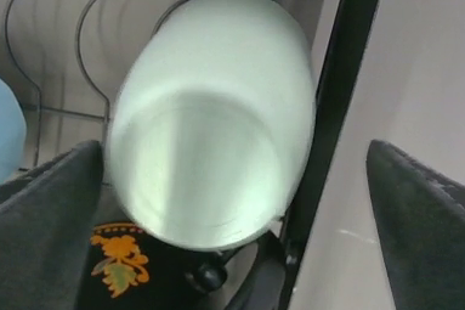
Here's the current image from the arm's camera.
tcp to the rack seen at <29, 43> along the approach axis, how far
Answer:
4.0 in.
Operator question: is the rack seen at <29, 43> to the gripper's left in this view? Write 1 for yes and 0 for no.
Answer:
1
